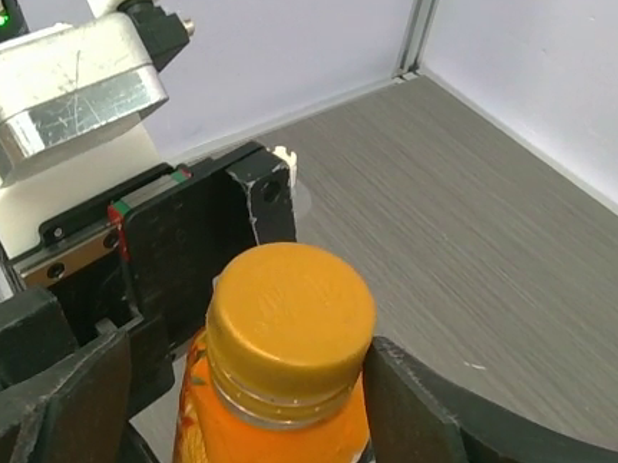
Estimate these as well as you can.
**Question:** If detections are sorted by top-left-origin y in ascending order, which comes first, the bottle at (271,437) or the cap at (290,318)?
A: the cap
B: the bottle
**Answer:** A

**Question:** If paint floods the photo upward from the bottom, does the bottle at (271,437) stay clear of it longer than the cap at (290,318)?
A: no
B: yes
**Answer:** A

